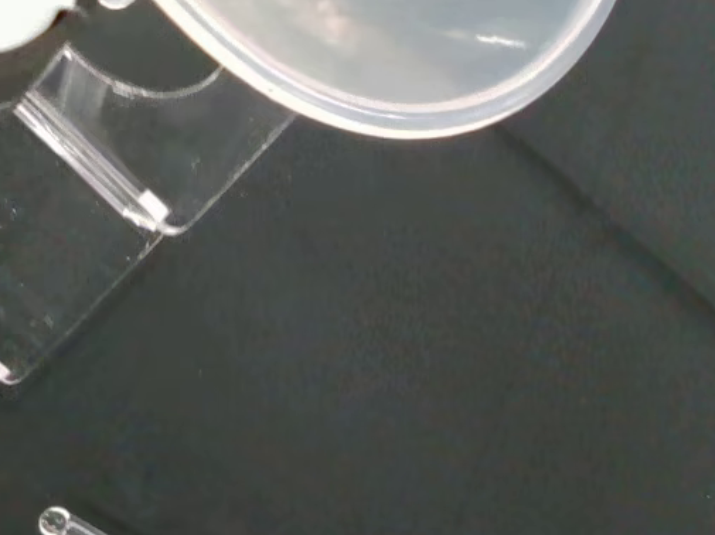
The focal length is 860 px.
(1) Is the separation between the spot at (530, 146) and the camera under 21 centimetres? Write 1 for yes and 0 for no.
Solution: 0
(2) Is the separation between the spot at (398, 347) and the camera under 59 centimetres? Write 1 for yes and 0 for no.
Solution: 1
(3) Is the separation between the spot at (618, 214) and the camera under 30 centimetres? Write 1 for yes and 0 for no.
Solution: 0
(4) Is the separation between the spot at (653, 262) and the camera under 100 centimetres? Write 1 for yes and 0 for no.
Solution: 1
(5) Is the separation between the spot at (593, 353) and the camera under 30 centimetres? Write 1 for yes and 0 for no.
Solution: 0
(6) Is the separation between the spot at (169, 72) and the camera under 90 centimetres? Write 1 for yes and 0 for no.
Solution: 1
